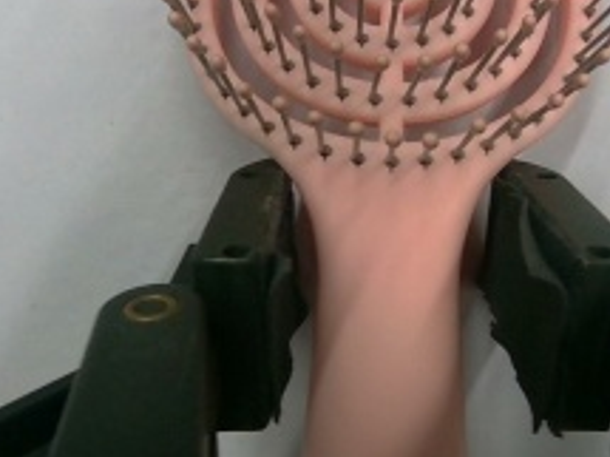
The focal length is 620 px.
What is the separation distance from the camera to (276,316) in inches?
3.18

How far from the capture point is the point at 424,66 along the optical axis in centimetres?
9.1

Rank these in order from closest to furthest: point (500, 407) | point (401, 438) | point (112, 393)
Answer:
1. point (112, 393)
2. point (401, 438)
3. point (500, 407)

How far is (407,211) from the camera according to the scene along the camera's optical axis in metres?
0.091

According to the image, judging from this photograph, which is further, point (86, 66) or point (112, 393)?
point (86, 66)

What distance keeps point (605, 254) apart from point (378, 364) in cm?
3.4

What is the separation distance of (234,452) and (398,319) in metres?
0.039

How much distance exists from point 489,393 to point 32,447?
72 mm

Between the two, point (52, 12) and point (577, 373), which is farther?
point (52, 12)

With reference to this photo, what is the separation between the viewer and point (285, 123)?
0.306 feet

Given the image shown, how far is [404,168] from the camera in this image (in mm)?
92

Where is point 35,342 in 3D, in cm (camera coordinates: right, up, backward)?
(-4.7, -2.0, -11.1)

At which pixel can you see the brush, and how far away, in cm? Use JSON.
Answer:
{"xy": [395, 24], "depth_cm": 9.3}

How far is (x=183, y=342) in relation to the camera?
0.070 m

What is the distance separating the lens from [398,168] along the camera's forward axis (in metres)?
0.092

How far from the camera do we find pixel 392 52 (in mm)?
93

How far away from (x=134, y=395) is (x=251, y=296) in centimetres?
2.0

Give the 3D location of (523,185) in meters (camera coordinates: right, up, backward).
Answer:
(0.033, 0.006, -0.089)
